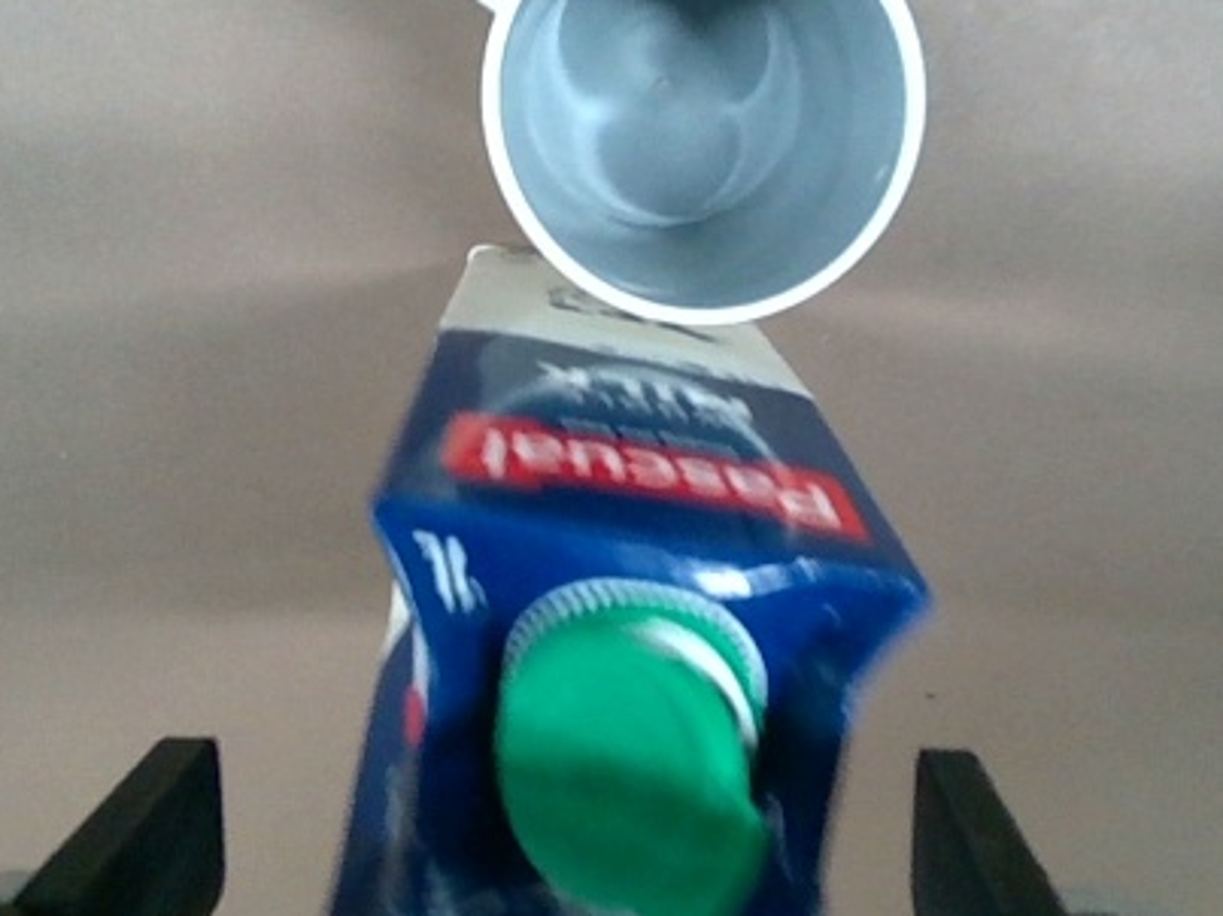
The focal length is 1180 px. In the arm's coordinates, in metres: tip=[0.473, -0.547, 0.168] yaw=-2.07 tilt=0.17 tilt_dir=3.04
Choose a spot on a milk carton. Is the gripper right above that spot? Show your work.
Milk carton: pixel (611, 735)
Where the gripper would land: (569, 812)
Gap right in the image: about 0.005 m
Gap up in the image: about 0.029 m
Image right, in the arm's axes = (cos(yaw), sin(yaw)) = (cos(-2.07), sin(-2.07)) = (-0.479, -0.878)
Image up, in the arm's axes = (-sin(yaw), cos(yaw)) = (0.878, -0.479)
Move = gap right * image right + gap up * image up = 0.005 * (-0.479, -0.878) + 0.029 * (0.878, -0.479) = (0.023, -0.018) m
Goal = tip + move = (0.473, -0.547) + (0.023, -0.018) = (0.496, -0.565) m
Length of the move = sqrt(0.023^2 + (-0.018)^2) = 0.029 m
Lined up (within 0.02 m)? 0.029 >= 0.02, so no
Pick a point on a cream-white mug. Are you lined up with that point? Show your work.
Cream-white mug: pixel (705, 98)
Where the gripper would land: (569, 812)
Gap right in the image: about 0.039 m
Gap up in the image: about 0.093 m
Image right, in the arm's axes = (cos(yaw), sin(yaw)) = (cos(-2.07), sin(-2.07)) = (-0.479, -0.878)
Image up, in the arm's axes = (-sin(yaw), cos(yaw)) = (0.878, -0.479)
Move = gap right * image right + gap up * image up = 0.039 * (-0.479, -0.878) + 0.093 * (0.878, -0.479) = (0.063, -0.079) m
Goal = tip + move = (0.473, -0.547) + (0.063, -0.079) = (0.536, -0.626) m
Length of the move = sqrt(0.063^2 + (-0.079)^2) = 0.101 m
Lined up (within 0.02 m)? 0.101 >= 0.02, so no
